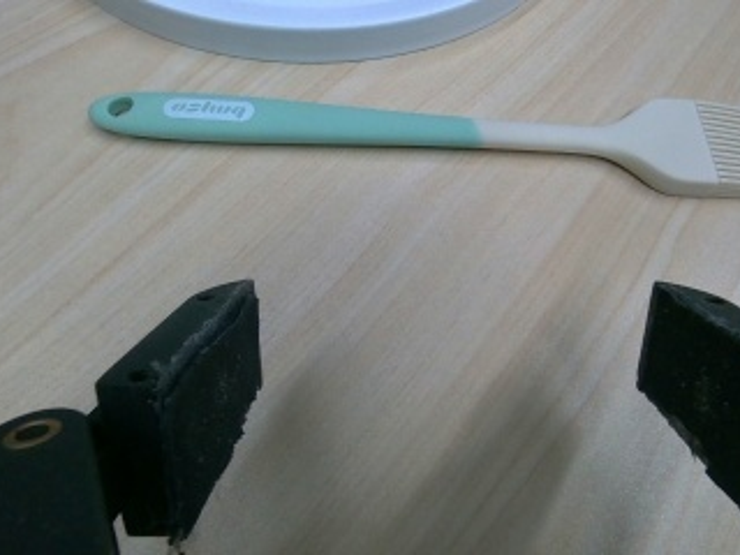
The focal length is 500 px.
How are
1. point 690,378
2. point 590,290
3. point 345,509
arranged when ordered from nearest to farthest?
point 690,378 < point 345,509 < point 590,290

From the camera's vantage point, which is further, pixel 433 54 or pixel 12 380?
pixel 433 54

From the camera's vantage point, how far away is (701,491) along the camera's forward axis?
0.107 meters

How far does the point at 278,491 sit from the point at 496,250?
3.09 inches

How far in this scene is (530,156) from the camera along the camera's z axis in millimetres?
145

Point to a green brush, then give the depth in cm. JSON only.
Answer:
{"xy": [438, 128], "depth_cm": 14.1}

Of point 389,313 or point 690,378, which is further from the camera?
point 389,313

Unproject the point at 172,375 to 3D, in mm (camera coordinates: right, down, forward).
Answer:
(-25, 12, 65)

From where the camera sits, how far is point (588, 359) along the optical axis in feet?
0.393

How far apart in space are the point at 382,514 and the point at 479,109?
11.6cm

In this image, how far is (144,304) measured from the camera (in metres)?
0.126

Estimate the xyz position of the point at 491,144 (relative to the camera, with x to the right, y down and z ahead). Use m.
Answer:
(0.035, -0.038, 0.142)

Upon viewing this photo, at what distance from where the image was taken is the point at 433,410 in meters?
0.115

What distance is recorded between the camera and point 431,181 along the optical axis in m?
0.141

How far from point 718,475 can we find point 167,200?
13.6 centimetres

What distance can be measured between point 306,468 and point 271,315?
0.120ft

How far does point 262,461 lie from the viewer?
111 millimetres

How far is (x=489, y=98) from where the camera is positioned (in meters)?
0.155
